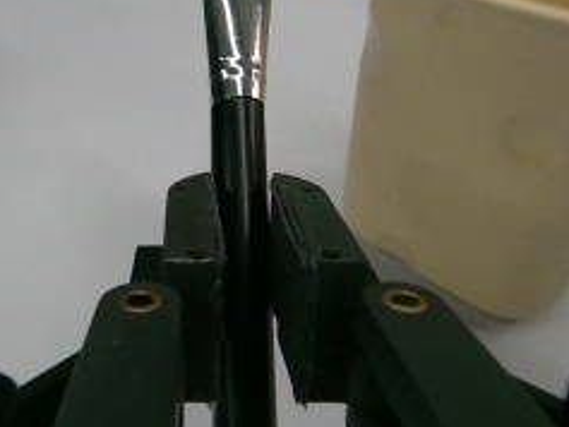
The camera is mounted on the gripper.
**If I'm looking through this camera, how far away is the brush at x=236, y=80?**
9.3 centimeters

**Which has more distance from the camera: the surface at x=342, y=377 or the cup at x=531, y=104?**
The cup at x=531, y=104

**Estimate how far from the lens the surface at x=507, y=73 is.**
13.4 centimeters

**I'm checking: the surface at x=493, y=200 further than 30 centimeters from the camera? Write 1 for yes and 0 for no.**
0

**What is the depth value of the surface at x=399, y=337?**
6.4 centimeters

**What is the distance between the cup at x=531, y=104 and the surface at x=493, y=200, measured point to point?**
3.2 centimeters

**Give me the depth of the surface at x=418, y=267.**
19.7 centimeters

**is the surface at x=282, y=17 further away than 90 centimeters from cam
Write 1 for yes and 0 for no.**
0

